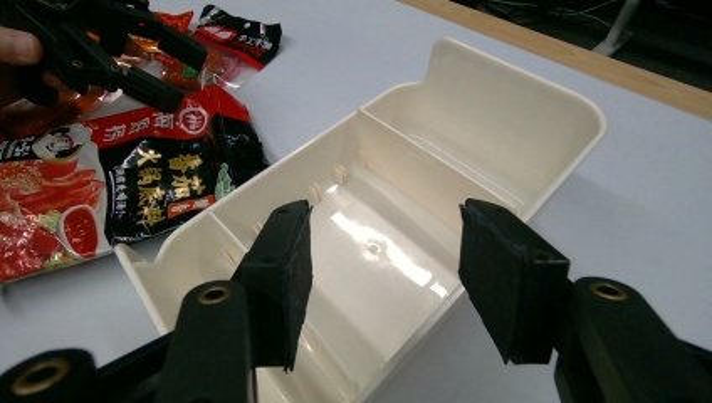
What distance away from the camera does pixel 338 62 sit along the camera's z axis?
392 millimetres

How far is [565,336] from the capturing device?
2.71 inches

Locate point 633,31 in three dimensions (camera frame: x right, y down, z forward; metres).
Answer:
(1.199, -0.733, 1.560)

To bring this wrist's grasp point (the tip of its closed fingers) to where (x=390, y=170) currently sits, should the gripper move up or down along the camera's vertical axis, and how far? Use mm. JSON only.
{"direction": "up", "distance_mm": 29}

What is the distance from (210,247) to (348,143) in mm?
120

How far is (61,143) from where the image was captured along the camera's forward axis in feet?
0.958

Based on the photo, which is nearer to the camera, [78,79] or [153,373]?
[153,373]

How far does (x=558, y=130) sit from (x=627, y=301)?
185 mm

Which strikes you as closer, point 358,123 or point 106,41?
point 358,123

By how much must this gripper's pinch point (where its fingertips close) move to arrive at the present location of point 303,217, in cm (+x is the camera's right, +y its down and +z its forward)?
(-2.2, -0.2, -1.9)

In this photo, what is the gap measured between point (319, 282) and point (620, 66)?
1.299 feet

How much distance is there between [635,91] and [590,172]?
0.478 feet

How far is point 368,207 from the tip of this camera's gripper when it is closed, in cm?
16.1

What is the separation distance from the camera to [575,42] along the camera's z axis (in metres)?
1.533

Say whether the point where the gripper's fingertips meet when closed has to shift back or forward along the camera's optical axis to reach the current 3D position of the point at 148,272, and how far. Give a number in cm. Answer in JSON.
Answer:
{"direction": "forward", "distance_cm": 6.9}

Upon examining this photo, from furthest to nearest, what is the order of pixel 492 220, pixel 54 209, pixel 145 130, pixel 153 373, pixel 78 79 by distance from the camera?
pixel 145 130 → pixel 54 209 → pixel 78 79 → pixel 492 220 → pixel 153 373

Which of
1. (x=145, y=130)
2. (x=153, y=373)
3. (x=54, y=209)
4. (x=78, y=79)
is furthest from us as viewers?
(x=145, y=130)

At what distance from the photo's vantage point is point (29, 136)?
0.296 meters

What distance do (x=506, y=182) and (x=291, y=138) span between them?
0.602ft

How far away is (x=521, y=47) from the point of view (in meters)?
0.408

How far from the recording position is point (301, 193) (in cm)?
26.5

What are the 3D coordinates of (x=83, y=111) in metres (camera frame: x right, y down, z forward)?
(-0.267, -0.088, 0.355)

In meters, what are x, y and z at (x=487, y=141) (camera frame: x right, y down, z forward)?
(0.097, -0.044, 0.267)

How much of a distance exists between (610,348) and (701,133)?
36.5 centimetres

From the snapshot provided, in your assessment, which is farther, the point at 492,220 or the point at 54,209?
the point at 54,209

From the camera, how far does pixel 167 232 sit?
0.272 meters

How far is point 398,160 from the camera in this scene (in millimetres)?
254
